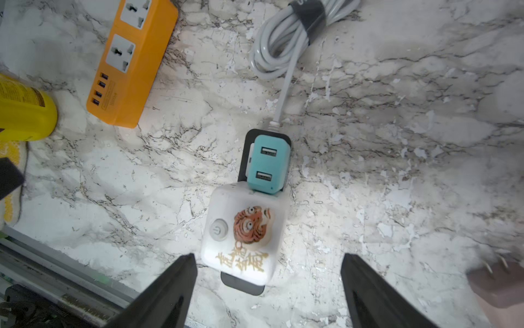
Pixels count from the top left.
Question: In a nearest-first ordering of the orange cube adapter and the teal plug by distance from the camera, would placing the teal plug first be correct or wrong?
Answer: Correct

Question: Answer false or true: the black strip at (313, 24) is to the right of the orange cube adapter.
Answer: True

Question: With equal real widths, which would appear wider in the image: the teal plug or the orange cube adapter?
Answer: The teal plug

Question: A curtain is raised over the photo from its bottom edge. Which of the teal plug or the orange cube adapter gets covered first?
Answer: The teal plug

Question: Which of left or right would make the claim 'the black strip isn't on the gripper's ___' the truth, judging by the camera view?
Answer: Left

Question: Suppose the robot picks up the orange cube adapter, then the teal plug. Which way does its hand move between the picks, right or left?
Answer: Right

